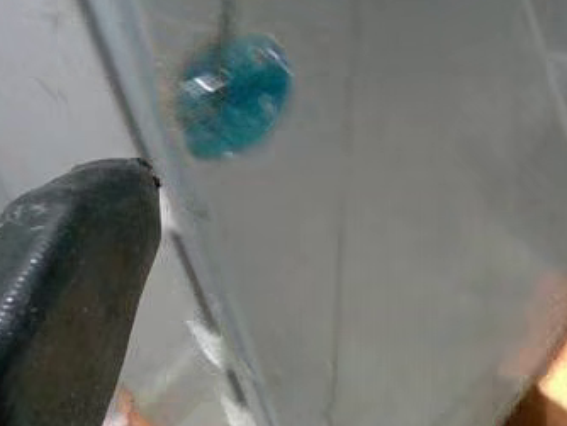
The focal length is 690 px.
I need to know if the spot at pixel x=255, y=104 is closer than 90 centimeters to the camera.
Yes

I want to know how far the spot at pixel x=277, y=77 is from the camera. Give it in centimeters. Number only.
37.0

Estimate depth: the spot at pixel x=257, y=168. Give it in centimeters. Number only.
38.3

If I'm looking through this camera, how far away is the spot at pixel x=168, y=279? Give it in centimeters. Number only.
42.0

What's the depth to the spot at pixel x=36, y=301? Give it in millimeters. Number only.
67

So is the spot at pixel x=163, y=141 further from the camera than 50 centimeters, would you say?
No

